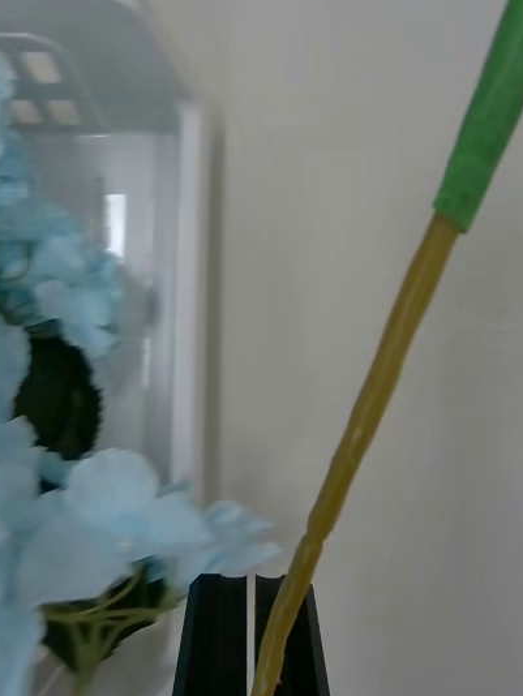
Find the depth of pixel x=31, y=39.
1. 0.132m 2. 0.262m 3. 0.094m 4. 0.186m
Answer: 2.
Give the 3D distance separating pixel x=313, y=408 and pixel x=493, y=561.
1. 0.088m 2. 0.051m 3. 0.151m
Answer: 3.
Which is the more faraway one, pixel x=189, y=385 or pixel x=493, y=223?
1. pixel x=189, y=385 2. pixel x=493, y=223
Answer: 2.
What depth would a depth sensor at the camera report for pixel x=384, y=270?
1. 0.653m 2. 0.349m 3. 2.282m 4. 1.221m
Answer: 2.
